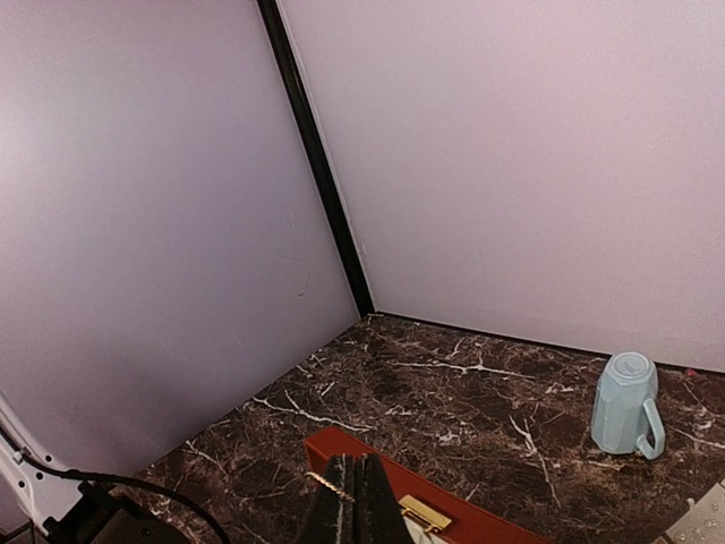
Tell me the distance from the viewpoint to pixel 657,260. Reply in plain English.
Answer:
Pixel 657,260 is at a depth of 43.2 cm.
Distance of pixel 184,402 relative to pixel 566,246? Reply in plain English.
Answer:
The direct distance between pixel 566,246 and pixel 184,402 works out to 75.0 cm.
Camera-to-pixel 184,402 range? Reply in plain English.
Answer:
In camera coordinates, pixel 184,402 has a depth of 69.8 cm.
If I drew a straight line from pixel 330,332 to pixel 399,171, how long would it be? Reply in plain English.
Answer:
The straight-line distance between pixel 330,332 and pixel 399,171 is 42.0 cm.
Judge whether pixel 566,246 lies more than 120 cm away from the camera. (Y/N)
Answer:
N
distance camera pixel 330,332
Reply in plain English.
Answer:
Pixel 330,332 appears at a camera distance of 93.0 cm.
